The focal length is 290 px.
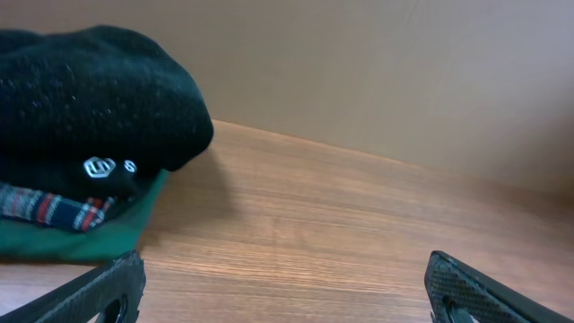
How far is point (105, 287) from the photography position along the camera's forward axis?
75 millimetres

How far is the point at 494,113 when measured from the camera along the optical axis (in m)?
0.664

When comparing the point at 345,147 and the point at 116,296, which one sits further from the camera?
the point at 345,147

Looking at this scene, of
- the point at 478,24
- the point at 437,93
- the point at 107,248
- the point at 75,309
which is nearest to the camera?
the point at 75,309

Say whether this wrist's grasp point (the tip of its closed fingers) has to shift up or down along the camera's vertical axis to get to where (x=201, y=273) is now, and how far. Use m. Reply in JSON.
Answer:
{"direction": "down", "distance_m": 0.076}

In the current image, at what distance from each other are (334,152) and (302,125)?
9.1cm

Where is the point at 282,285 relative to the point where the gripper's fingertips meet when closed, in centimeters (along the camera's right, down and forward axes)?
(-0.5, 9.5, 20.8)

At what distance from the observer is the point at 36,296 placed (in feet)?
0.747

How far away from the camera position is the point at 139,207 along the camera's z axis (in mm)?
296

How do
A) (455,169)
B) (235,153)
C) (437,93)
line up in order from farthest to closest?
1. (455,169)
2. (437,93)
3. (235,153)

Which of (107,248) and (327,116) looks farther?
(327,116)

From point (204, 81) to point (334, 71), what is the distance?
0.829 ft

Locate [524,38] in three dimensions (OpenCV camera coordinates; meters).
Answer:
(0.473, -0.248, 0.575)

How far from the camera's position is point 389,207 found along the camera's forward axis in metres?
0.505

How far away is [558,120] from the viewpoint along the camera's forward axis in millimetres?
692

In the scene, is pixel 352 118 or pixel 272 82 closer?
pixel 272 82

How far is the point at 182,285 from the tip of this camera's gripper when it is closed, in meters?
0.217

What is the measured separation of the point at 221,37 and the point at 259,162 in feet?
0.776

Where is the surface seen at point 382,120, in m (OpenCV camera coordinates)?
(0.211, -0.092, 0.646)

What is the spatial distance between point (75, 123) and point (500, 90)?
0.764 metres

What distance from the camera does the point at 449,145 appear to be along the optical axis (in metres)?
0.703

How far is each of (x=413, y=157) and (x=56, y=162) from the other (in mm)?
689

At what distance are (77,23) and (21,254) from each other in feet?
1.360

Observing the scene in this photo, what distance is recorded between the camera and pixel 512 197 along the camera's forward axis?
0.716 m

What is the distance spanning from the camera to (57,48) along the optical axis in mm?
252

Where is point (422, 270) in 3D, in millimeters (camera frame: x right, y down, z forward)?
(182, 145, 388)

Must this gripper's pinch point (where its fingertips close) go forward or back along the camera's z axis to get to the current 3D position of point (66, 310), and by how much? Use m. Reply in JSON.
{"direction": "back", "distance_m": 0.032}
